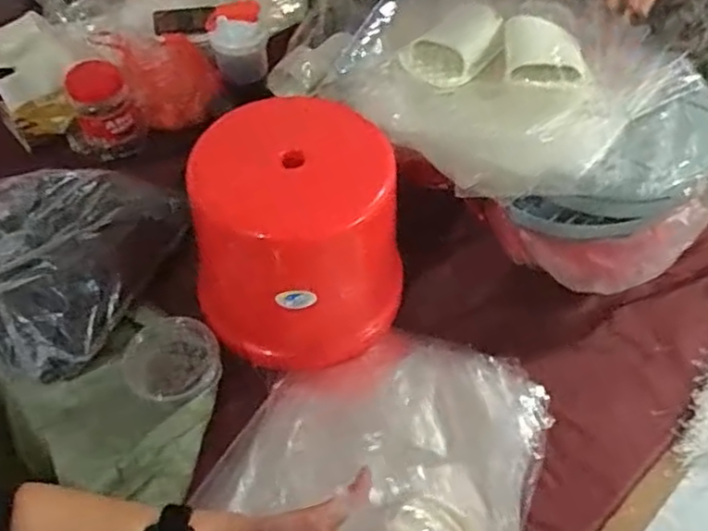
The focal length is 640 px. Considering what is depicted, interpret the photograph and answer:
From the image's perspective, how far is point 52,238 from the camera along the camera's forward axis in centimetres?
79.6

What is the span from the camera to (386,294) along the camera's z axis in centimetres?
87.1

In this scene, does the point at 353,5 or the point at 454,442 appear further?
the point at 353,5

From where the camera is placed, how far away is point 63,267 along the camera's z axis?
0.787m

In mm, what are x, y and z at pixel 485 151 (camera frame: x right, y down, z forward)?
(153, -133, 749)

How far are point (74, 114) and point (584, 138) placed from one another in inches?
30.65

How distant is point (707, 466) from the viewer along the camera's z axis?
0.781 m

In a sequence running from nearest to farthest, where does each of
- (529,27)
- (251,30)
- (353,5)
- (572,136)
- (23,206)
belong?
(572,136) < (529,27) < (23,206) < (251,30) < (353,5)

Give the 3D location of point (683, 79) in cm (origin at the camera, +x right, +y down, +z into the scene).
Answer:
(44.0, -24.9, 86.0)

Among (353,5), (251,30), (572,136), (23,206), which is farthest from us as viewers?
(353,5)

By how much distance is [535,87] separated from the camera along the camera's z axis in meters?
0.797

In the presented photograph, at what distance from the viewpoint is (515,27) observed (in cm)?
82.5

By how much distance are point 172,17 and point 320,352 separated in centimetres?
70.9

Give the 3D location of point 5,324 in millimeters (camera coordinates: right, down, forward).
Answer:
(-415, 70, 766)

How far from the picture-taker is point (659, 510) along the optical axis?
2.462 ft

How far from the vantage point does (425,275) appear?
976 mm

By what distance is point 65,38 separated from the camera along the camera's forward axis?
3.777 feet

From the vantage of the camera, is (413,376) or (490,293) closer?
(413,376)

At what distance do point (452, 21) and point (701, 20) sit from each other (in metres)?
0.459

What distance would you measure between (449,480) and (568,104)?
47.3cm

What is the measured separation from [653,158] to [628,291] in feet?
0.772

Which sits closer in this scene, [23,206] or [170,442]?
[170,442]

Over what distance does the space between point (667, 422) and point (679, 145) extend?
343 mm
